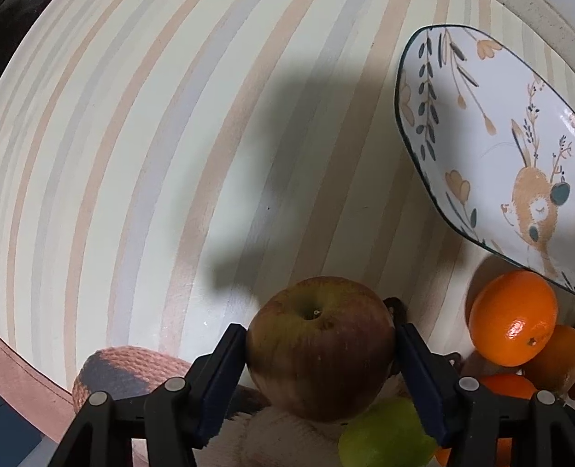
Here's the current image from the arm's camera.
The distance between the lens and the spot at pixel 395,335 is 4.1 inches.
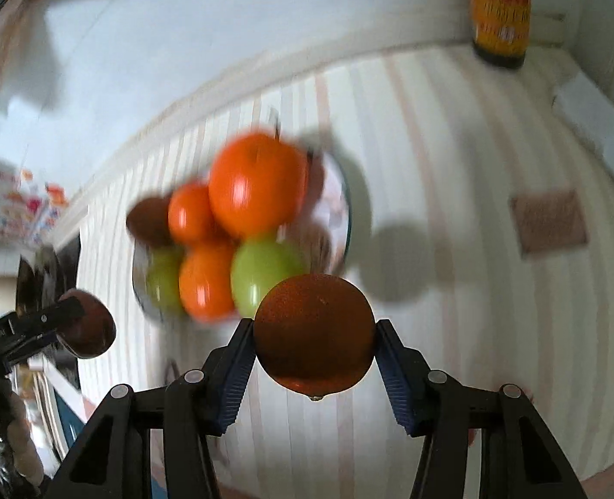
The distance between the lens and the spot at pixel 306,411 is 7.4 inches.
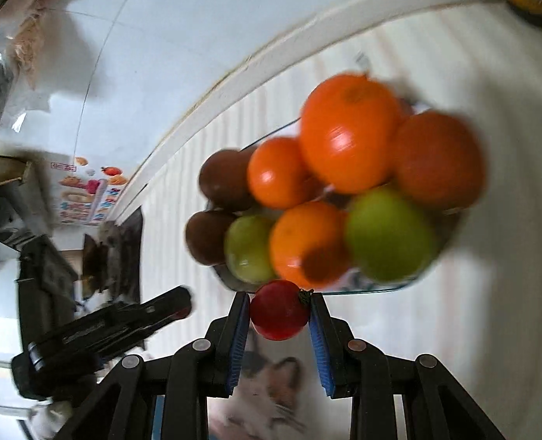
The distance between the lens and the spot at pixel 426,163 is 3.7 inches.
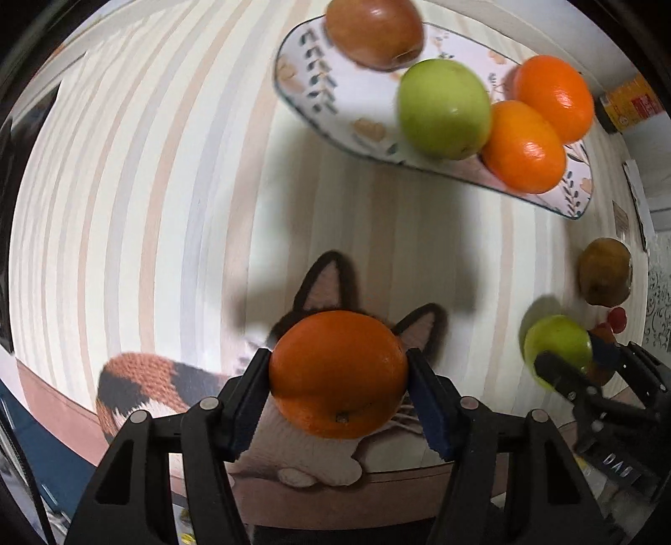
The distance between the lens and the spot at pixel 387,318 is 5.7 inches.
